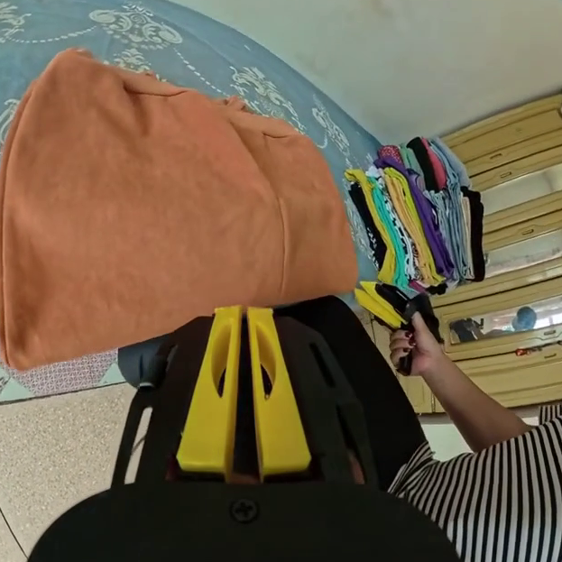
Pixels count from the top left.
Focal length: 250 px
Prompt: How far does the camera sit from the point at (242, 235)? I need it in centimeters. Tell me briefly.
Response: The point at (242, 235) sits 29.5 cm from the camera.

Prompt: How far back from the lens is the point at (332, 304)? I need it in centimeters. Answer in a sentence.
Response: Along the camera's viewing axis, the point at (332, 304) is 48.1 cm out.

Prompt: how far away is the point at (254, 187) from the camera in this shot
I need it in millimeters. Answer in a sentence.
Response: From the lens, the point at (254, 187) is about 321 mm away.

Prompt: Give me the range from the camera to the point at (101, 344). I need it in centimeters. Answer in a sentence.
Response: In camera coordinates, the point at (101, 344) has a depth of 19.1 cm.

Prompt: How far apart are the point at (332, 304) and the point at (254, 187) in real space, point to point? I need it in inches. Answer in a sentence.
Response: The actual distance between the point at (332, 304) and the point at (254, 187) is close to 10.4 in.

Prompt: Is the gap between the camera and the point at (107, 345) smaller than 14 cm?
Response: no

